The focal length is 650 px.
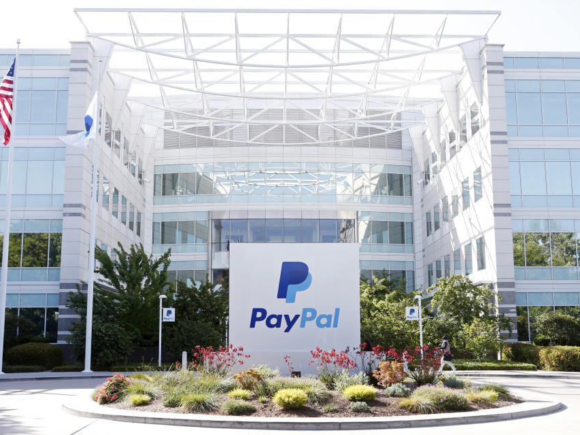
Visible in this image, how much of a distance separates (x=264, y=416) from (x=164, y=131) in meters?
46.4

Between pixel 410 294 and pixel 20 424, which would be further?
pixel 410 294

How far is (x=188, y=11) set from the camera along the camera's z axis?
109ft

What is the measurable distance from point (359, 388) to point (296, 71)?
32.7m

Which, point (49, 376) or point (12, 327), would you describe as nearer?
point (49, 376)

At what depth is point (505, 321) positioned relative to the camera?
34381mm

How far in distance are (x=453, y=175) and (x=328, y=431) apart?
119 ft

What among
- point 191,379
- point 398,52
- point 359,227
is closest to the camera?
point 191,379

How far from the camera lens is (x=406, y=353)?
17.6 m

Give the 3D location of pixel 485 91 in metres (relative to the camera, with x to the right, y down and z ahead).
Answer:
(11.58, -7.49, 38.32)

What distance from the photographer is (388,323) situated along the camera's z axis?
2928cm

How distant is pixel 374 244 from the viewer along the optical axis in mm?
54879

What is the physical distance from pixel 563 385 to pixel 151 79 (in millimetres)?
30185

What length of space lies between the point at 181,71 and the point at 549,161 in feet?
77.3

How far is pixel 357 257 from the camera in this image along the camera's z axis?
837 inches

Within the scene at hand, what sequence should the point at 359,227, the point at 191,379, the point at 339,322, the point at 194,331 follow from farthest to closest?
the point at 359,227, the point at 194,331, the point at 339,322, the point at 191,379

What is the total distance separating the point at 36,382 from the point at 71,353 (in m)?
10.8

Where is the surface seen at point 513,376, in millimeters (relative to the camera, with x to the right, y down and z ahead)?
(9501, 6763, 27505)

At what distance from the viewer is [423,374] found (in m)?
16.8

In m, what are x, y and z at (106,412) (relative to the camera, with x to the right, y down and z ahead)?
(-3.83, 4.07, 13.48)

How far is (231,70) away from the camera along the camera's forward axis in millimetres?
41311

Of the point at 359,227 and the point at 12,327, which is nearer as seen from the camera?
the point at 12,327

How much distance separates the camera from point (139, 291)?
32.8 metres
